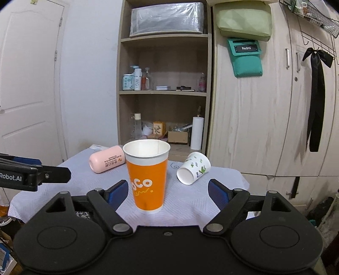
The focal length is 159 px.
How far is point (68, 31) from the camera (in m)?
0.999
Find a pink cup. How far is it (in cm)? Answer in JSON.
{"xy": [106, 162], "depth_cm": 42.0}
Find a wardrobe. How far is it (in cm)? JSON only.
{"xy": [265, 106], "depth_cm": 58.6}
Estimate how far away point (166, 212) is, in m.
0.301
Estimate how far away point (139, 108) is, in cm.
106.5
